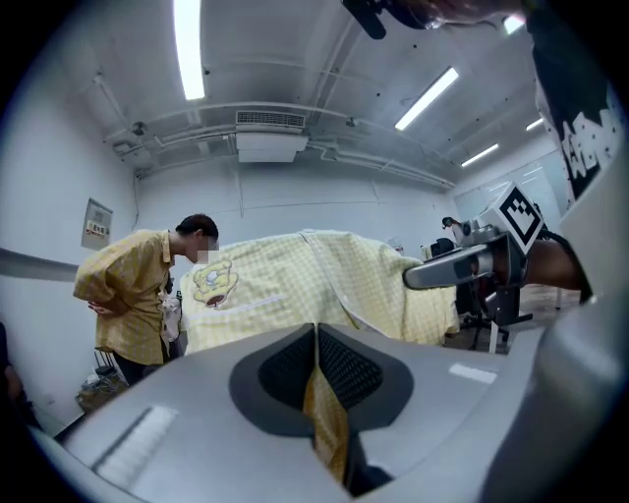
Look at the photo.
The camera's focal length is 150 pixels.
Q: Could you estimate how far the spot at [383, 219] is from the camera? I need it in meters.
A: 2.90m
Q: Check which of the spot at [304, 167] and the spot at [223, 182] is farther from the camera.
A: the spot at [304, 167]
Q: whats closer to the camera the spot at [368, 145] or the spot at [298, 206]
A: the spot at [298, 206]
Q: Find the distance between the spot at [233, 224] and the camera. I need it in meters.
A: 2.00m
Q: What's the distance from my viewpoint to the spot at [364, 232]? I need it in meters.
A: 2.68m
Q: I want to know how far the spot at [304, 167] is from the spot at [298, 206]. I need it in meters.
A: 0.83m
